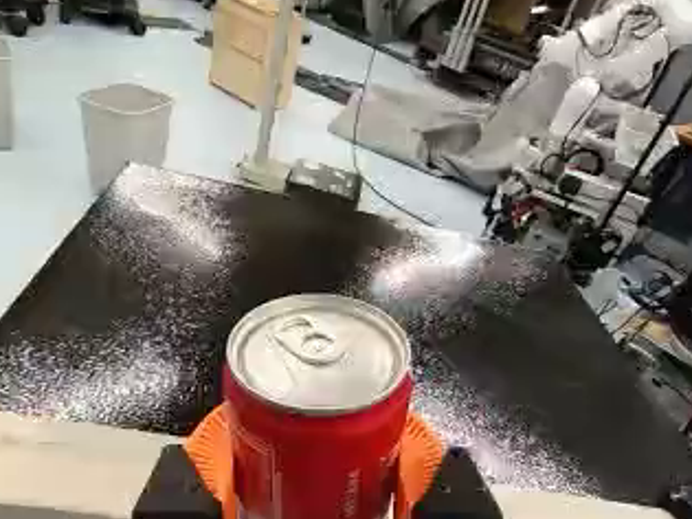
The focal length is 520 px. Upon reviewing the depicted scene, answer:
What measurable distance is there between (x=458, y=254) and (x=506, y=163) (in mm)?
2754

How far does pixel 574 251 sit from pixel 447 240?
1.856 m

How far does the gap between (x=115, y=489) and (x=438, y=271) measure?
35.4 centimetres

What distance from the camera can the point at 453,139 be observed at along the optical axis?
145.94 inches

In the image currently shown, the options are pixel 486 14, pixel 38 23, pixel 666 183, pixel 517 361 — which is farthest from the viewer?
pixel 486 14

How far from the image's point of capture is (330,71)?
506.6 cm

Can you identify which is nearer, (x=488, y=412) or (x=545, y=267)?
(x=488, y=412)

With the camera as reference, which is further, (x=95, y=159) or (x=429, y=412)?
(x=95, y=159)

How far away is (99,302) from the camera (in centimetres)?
34.5

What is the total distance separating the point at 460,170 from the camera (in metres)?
3.238

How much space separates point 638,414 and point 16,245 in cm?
185.3

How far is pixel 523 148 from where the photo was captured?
2.325 m

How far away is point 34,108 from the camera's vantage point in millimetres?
2705

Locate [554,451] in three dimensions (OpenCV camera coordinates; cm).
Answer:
(13.3, 12.4, 32.9)

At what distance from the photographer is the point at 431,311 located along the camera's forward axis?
17.36 inches

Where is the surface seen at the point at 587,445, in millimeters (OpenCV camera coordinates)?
(160, 124, 343)

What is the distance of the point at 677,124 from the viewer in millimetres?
2948
